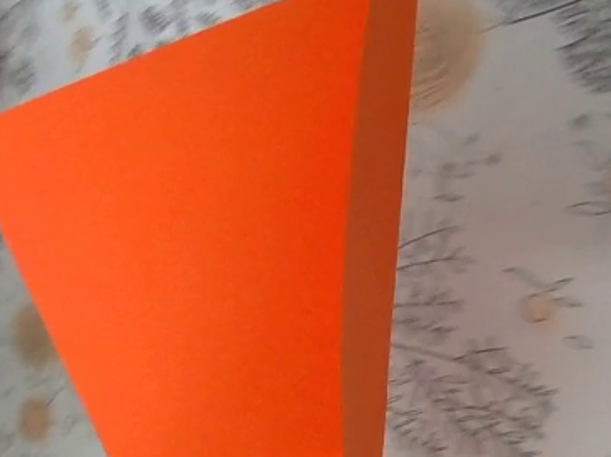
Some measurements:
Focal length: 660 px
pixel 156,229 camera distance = 0.116 m.
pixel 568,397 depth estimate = 0.174 m.
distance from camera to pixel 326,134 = 0.107 m.
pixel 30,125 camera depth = 0.122 m.
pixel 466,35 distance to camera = 0.202 m.
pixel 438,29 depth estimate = 0.207 m.
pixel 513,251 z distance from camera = 0.187 m.
